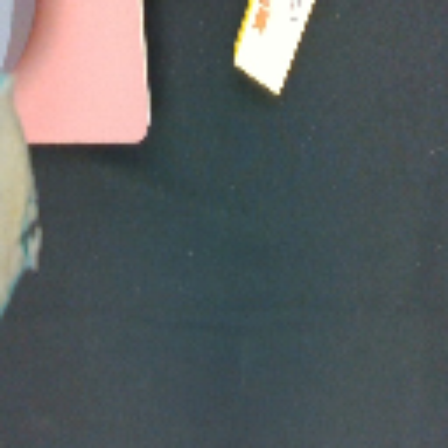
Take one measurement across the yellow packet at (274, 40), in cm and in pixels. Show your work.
Actual size ≈ 3.4 cm
Edge pixels: (242, 29), (295, 48)
Size in pixels = √((295 − 242)² + (48 − 29)²) = 56 px
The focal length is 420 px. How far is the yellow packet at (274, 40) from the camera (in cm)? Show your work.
Distance from the camera = focal length × actual size ÷ size in pixels = 420 × 3.4 ÷ 56 = 25.5 cm
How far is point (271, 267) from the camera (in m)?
0.33
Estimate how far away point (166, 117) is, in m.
0.29
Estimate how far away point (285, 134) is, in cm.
30.0
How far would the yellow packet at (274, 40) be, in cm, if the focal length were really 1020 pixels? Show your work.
Distance from the camera = focal length × actual size ÷ size in pixels = 1020 × 3.4 ÷ 56 = 61.9 cm
